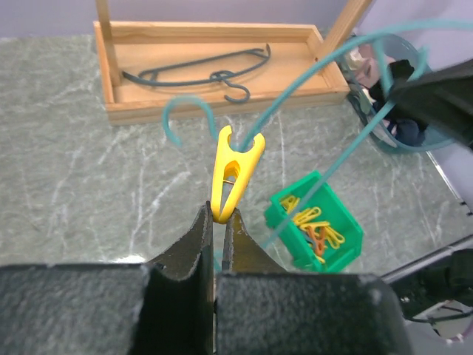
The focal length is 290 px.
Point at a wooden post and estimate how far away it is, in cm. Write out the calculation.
Pixel: (352, 12)
Opposite edges: (334, 23), (350, 33)
Apparent size = √((350 - 334)² + (33 - 23)²) = 19 px
Real size ≈ 4.5 cm
Distance from the camera = focal length × real size / apparent size = 290 × 4.5 / 19 = 68.7 cm
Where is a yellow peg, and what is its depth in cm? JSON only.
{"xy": [235, 164], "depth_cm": 15.6}
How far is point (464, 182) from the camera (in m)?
0.762
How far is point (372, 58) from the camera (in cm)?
73.9
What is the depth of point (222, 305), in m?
0.033
